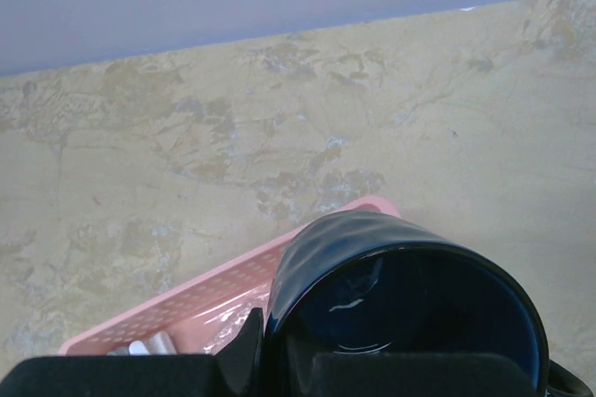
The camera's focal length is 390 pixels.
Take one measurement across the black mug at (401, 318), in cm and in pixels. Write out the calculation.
Real size ≈ 8.1 cm
Opposite edges: (268, 318), (539, 319)
Apparent size = √((539 − 268)² + (319 − 318)²) = 271 px
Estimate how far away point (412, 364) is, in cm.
3.3
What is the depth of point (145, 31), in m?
0.447
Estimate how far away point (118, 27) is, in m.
0.441
